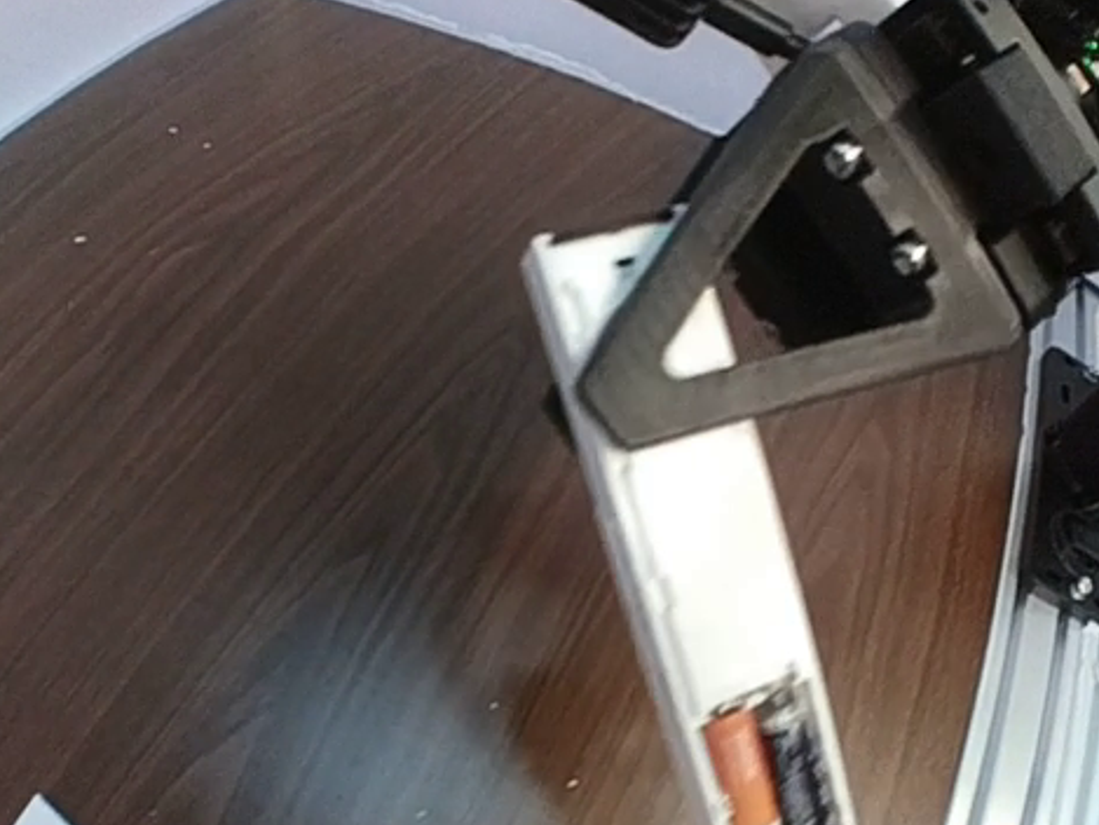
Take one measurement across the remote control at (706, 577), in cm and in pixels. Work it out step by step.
Real size ≈ 3.4 cm
Edges: (621, 603), (791, 552)
Size in the image = sqrt((791 - 621)^2 + (603 - 552)^2) = 177 px
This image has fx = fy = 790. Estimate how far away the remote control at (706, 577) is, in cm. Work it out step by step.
Depth = focal length * real size / size in the image = 790 * 3.4 / 177 = 15.2 cm
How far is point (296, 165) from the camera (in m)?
0.432
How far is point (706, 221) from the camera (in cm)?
12.7
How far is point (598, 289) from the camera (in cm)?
13.4
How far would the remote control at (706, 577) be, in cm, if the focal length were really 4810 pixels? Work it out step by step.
Depth = focal length * real size / size in the image = 4810 * 3.4 / 177 = 92.4 cm
